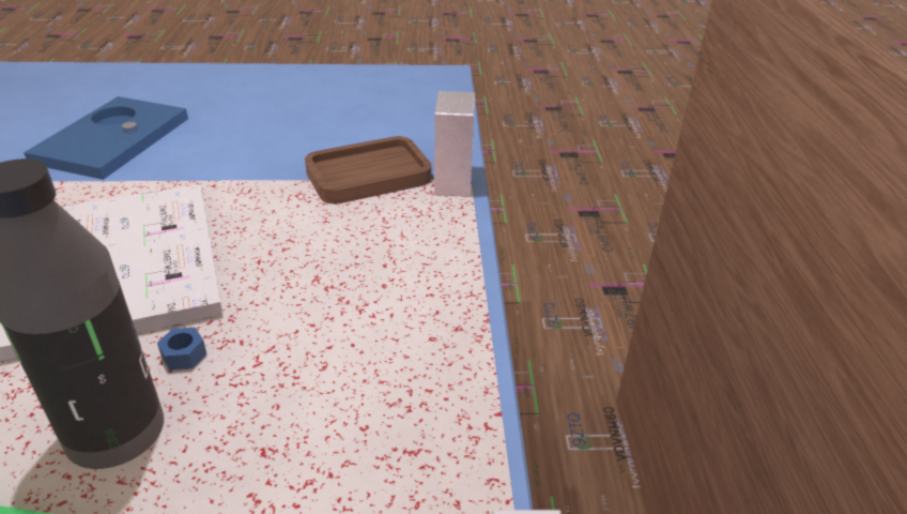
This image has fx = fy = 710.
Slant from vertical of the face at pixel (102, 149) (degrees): 90 degrees
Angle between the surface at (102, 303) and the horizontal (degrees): 90 degrees
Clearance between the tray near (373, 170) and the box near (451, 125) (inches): 0.2 inches
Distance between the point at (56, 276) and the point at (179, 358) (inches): 5.5 inches
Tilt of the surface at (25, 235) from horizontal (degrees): 67 degrees
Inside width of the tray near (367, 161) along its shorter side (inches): 2.4 inches
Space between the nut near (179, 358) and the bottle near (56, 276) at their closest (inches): 0.9 inches
